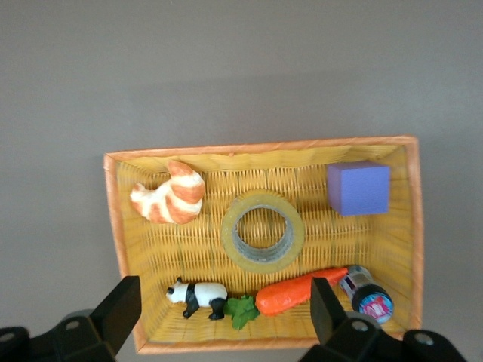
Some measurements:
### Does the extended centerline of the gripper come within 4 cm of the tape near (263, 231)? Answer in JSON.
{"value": false}

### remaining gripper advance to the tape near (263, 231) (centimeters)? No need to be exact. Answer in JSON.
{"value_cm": 28}

